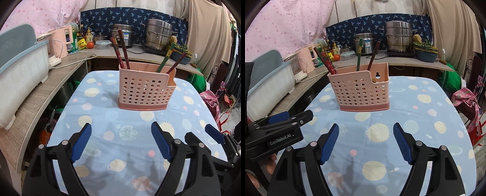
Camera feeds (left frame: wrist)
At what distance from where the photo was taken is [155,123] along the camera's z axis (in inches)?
4.25

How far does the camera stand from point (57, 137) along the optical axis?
21.4cm

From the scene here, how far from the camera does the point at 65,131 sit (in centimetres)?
23.5

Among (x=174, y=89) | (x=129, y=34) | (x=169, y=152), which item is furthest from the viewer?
(x=129, y=34)

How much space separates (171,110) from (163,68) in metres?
0.160

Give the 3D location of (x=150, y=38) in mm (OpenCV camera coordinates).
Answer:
(280, -570, 720)

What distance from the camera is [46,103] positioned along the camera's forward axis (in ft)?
0.779

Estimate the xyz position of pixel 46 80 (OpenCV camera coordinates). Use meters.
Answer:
(-0.343, -0.080, 0.321)

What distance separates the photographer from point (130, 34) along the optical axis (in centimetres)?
77.5

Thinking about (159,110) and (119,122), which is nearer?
(119,122)

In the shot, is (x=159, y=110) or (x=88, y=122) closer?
(x=88, y=122)

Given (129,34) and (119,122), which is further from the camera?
(129,34)

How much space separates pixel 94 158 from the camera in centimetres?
18.9

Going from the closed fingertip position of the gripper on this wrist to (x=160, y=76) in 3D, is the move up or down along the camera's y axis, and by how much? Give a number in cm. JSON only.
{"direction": "up", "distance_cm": 9.3}

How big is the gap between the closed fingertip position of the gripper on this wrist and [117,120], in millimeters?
156

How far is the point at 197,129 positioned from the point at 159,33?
814mm

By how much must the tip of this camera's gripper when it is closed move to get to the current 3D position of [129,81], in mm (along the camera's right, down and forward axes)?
(24, -79, 116)

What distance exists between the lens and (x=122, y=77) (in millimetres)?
243

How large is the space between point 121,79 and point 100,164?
22.9cm

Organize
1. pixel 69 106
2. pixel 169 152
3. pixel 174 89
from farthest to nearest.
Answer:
pixel 69 106 → pixel 174 89 → pixel 169 152

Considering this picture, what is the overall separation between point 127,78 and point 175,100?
0.262 m

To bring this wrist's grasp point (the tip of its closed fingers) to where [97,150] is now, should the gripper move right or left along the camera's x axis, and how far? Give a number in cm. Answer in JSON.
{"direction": "left", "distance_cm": 6.1}

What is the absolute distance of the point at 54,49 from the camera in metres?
0.436

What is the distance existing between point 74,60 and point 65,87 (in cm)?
18.5

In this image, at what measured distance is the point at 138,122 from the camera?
0.277 m

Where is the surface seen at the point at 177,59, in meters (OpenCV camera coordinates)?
(0.536, -0.370, 0.711)

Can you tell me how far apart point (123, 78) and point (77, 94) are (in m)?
0.226
